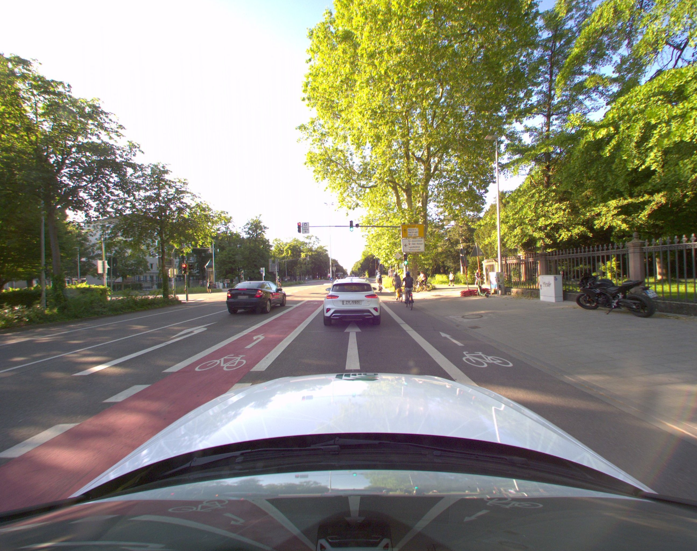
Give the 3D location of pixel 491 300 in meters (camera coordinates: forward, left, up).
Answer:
(12.33, -6.53, -1.22)

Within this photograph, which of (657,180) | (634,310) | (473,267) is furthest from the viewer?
(473,267)

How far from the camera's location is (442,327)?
7645 mm

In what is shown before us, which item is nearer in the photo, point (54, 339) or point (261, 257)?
point (54, 339)

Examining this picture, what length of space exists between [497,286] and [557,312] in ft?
19.4

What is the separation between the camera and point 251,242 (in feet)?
198

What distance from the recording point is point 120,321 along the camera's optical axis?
11.0m

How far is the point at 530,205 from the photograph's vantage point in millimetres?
14165

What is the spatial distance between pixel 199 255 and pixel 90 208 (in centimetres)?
6283

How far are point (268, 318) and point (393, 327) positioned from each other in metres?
4.88

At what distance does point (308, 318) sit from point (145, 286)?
254 feet

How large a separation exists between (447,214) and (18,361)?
21.3 meters

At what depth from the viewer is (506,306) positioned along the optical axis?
10031 millimetres

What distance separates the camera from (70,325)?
10760 millimetres

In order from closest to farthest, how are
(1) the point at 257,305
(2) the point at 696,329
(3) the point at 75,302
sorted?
(2) the point at 696,329
(1) the point at 257,305
(3) the point at 75,302

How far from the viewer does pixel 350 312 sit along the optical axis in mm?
7582

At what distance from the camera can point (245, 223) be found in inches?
2370

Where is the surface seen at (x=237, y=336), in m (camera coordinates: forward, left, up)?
(6.97, 3.10, -1.64)

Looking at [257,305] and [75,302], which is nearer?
[257,305]

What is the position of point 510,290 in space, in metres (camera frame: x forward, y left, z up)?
(13.80, -8.33, -0.89)

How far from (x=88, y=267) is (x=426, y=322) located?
6658 cm

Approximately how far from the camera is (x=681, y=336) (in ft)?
16.5

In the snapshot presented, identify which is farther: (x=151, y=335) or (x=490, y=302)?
(x=490, y=302)
